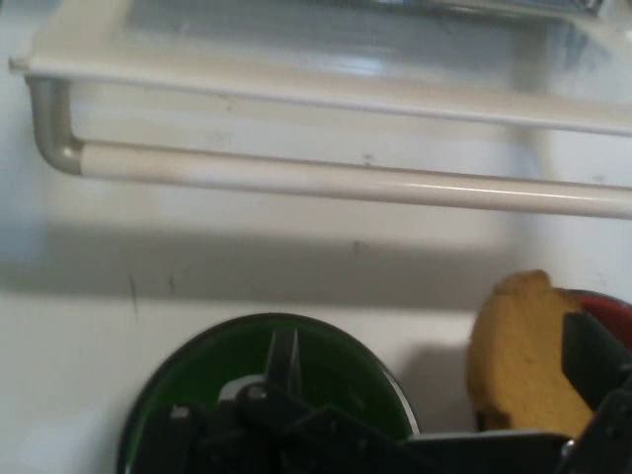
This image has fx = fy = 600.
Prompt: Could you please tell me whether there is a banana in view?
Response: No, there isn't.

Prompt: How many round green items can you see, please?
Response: There is one round green item.

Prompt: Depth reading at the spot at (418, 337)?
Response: approximately 431 millimeters

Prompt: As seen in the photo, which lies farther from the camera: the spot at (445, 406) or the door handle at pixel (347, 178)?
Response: the spot at (445, 406)

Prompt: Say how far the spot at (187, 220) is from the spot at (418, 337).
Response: approximately 189 millimeters

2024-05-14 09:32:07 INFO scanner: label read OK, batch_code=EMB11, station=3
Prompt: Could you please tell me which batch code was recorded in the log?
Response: EMB11

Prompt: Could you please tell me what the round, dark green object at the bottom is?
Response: It looks like a bowl.

